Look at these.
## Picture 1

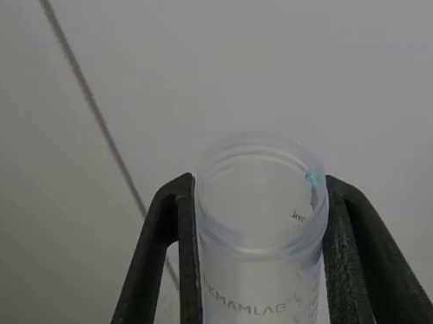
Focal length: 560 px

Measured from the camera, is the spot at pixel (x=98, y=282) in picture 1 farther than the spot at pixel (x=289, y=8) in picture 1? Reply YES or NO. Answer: YES
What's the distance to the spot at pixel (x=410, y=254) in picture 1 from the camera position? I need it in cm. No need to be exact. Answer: 32 cm
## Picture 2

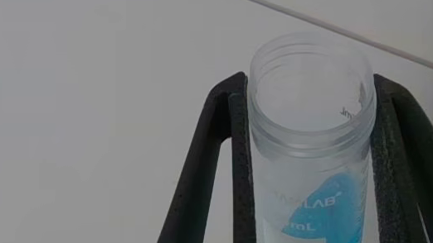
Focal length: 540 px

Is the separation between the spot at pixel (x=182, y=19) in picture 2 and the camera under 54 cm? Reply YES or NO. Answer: YES
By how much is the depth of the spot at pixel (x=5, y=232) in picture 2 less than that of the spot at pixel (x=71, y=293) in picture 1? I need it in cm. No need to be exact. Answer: 26 cm
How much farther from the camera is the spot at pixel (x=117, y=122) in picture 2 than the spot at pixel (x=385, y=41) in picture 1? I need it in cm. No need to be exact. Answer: 12 cm
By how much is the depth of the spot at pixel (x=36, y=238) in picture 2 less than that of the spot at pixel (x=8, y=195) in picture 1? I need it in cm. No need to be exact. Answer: 19 cm
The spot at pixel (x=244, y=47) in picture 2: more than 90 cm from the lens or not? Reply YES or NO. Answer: NO
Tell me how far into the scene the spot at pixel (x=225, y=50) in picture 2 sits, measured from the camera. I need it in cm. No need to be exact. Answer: 40 cm
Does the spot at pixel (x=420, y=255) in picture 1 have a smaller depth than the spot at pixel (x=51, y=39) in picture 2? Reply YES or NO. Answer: YES
